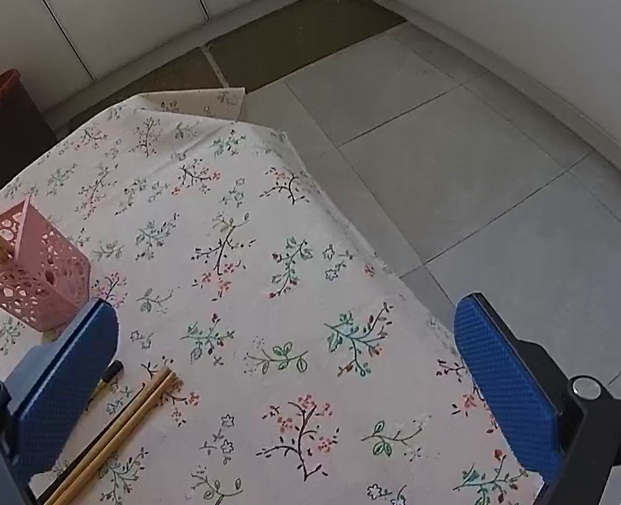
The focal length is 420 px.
Input: Checking: how far is the surface at (x=428, y=366) from my camera right now? Answer in inches.
Output: 10.0 inches
Input: I'm trying to tell which is farther from the camera, the surface at (x=220, y=65) or the surface at (x=522, y=113).
Output: the surface at (x=220, y=65)
Input: Assess if the surface at (x=76, y=266) is at a larger distance from the camera than the surface at (x=73, y=83). Write 1 for yes and 0 for no.
Output: 0
Input: Camera distance of the surface at (x=393, y=11)? Answer in inches.
Output: 39.1 inches
Input: how far between the surface at (x=220, y=65) and the surface at (x=393, y=11)
Answer in inches.
Output: 20.2 inches
Input: How far is the surface at (x=63, y=43) from me, looking through this camera? Answer in inches.
Output: 37.5 inches
